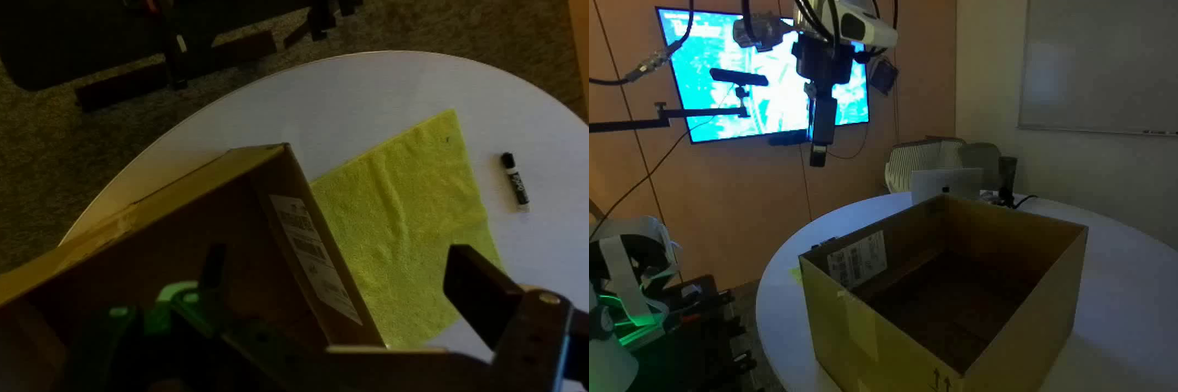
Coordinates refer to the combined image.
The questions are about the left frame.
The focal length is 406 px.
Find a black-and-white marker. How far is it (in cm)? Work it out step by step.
Position in the image: (516, 179)
Edges: (504, 152), (524, 208)
Apparent size = √((524 - 504)² + (208 - 152)²) = 59 px
Real size ≈ 11.4 cm
Depth = focal length · real size / apparent size = 406 · 11.4 / 59 = 78.4 cm
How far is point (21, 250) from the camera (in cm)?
125.7
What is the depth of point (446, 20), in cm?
151.4
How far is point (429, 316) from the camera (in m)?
0.738
